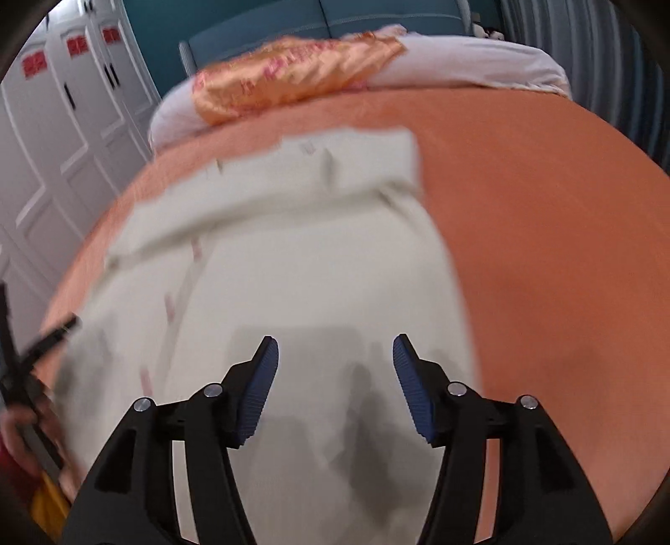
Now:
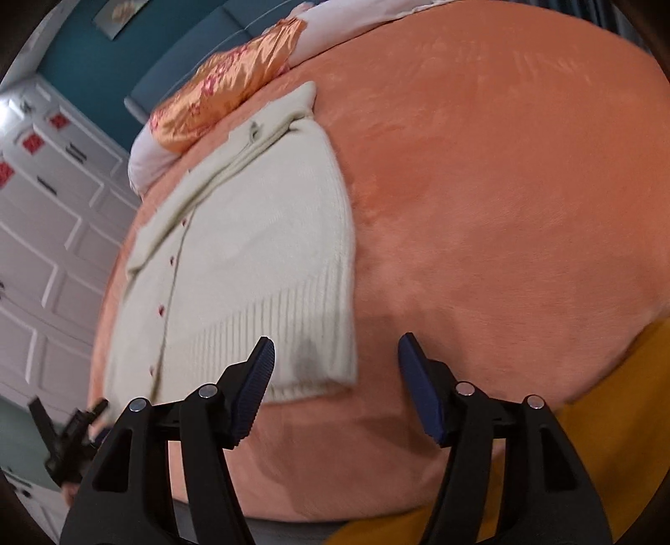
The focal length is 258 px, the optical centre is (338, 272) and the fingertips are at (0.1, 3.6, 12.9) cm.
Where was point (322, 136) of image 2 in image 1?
[438, 241]
